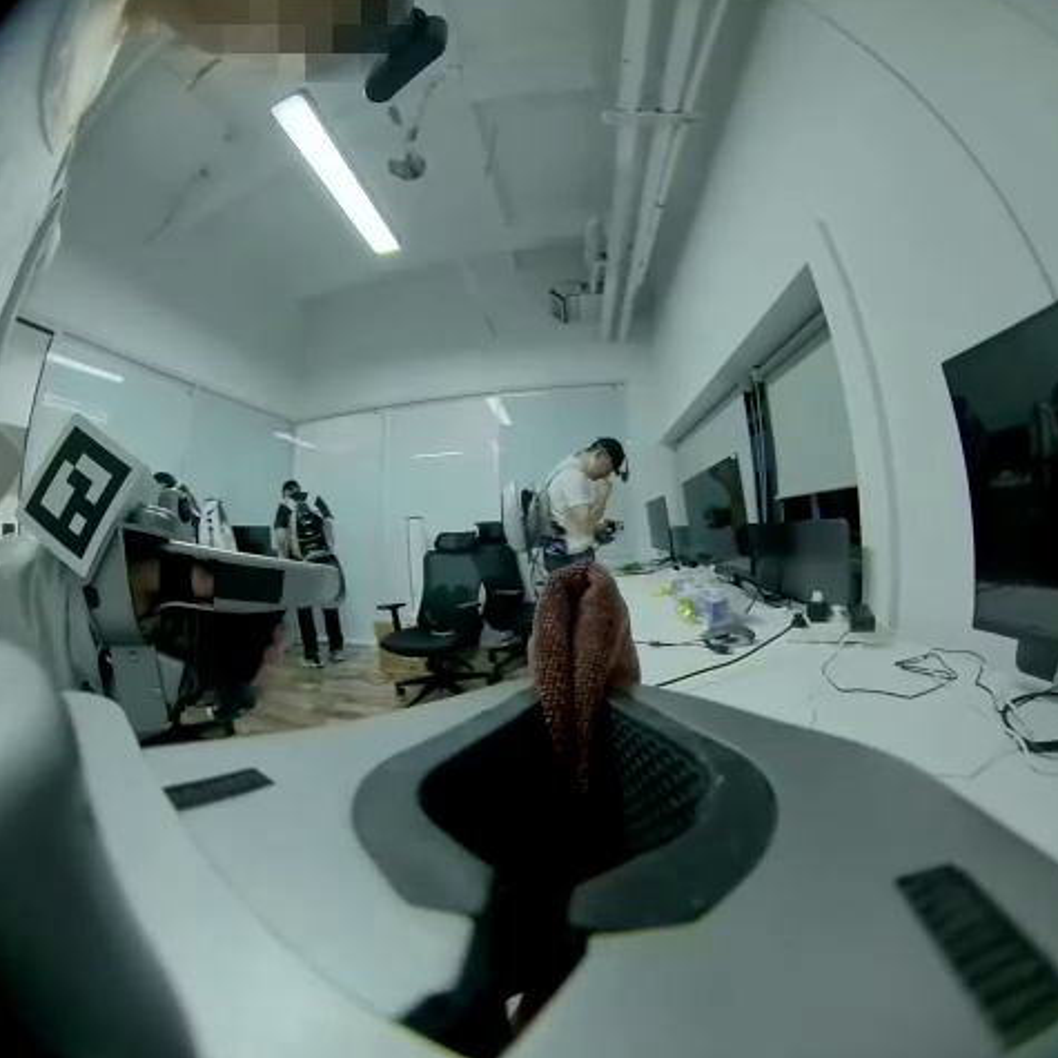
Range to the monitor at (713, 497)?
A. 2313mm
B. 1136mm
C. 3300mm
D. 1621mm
B.
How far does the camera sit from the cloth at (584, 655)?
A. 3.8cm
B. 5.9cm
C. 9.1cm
C.
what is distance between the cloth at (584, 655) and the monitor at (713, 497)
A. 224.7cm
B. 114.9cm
B.
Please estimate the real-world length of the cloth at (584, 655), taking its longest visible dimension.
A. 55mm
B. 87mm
A.
